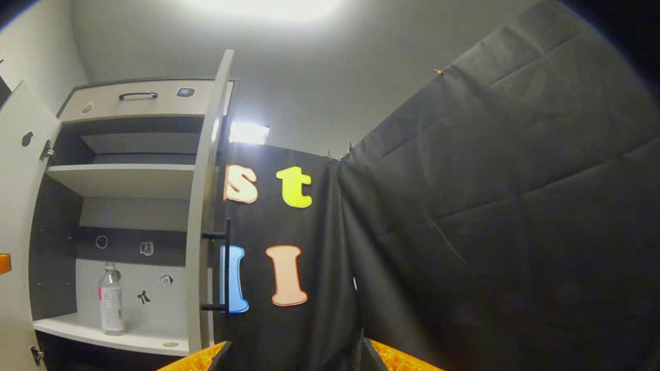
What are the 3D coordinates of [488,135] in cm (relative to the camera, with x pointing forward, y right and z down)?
(63.6, 44.5, -18.2)

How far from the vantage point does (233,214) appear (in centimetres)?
102.5

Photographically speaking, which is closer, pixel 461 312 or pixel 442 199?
pixel 461 312

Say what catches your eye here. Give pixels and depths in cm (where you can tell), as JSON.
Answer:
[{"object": "cabinet", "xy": [125, 179], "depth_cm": 54.9}, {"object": "bottle", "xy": [111, 298], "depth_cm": 39.6}, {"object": "black handle", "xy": [227, 273]}]

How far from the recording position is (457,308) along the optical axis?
0.644 metres

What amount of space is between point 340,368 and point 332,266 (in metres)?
0.554

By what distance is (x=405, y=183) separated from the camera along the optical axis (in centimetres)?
95.6

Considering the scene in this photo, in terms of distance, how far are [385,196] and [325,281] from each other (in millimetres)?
503

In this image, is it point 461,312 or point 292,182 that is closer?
point 461,312

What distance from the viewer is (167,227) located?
71.9 centimetres

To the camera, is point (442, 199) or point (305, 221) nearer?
point (442, 199)

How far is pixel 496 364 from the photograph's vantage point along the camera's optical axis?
1.481ft

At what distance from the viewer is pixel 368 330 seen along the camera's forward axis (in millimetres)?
956

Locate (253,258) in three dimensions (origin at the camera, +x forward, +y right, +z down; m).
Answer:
(0.997, -0.312, 0.335)

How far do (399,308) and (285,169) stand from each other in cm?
88.5

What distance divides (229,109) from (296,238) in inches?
29.40

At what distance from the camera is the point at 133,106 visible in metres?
0.575

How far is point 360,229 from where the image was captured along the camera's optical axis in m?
1.180
